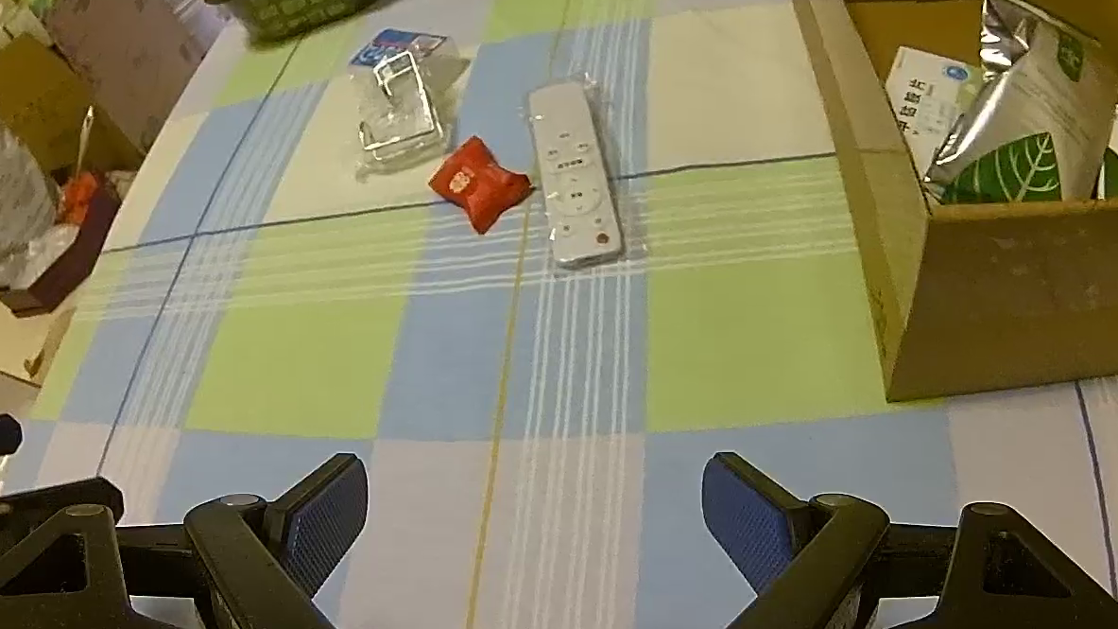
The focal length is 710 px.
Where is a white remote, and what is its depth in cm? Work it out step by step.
Location: (574, 175)
Endpoints: (541, 181), (604, 166)
Size in pixels = sqrt((604 - 541)^2 + (181 - 166)^2) = 65 px
Real size: about 4.0 cm
Depth = focal length * real size / size in pixels = 710 * 4.0 / 65 = 43.7 cm
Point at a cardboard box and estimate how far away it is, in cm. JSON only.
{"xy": [983, 294], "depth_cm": 22.5}
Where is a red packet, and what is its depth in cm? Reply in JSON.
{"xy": [469, 180], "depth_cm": 44.5}
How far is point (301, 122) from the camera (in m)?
0.58
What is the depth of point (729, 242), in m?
0.38
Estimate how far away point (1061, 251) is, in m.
0.20
